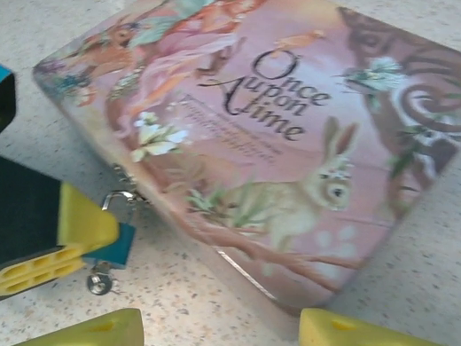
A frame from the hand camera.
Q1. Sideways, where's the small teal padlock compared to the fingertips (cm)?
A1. 5.5 cm to the left.

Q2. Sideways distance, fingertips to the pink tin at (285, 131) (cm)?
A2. 3.5 cm to the right.

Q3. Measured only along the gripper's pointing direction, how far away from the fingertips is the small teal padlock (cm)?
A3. Roughly 10.0 cm.

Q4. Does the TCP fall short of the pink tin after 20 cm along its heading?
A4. No.

